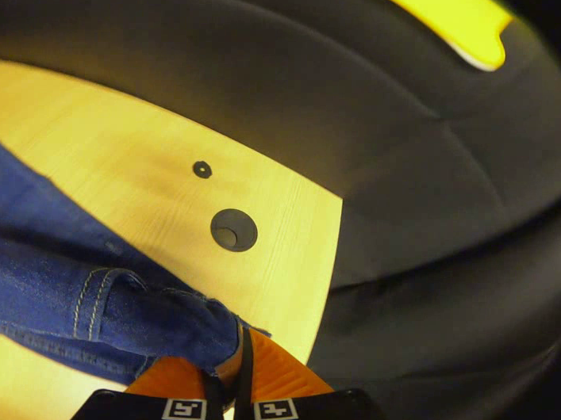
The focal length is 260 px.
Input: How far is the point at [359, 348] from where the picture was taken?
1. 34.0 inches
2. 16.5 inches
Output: 2. 16.5 inches
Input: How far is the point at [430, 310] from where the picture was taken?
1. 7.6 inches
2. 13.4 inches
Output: 2. 13.4 inches
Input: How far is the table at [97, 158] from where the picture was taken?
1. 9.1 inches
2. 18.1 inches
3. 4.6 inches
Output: 1. 9.1 inches
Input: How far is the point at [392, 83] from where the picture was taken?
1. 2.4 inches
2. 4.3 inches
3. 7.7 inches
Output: 3. 7.7 inches
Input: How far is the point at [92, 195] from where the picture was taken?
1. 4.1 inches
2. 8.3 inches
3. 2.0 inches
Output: 2. 8.3 inches
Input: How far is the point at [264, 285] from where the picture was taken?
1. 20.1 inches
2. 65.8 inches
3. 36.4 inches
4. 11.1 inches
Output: 4. 11.1 inches
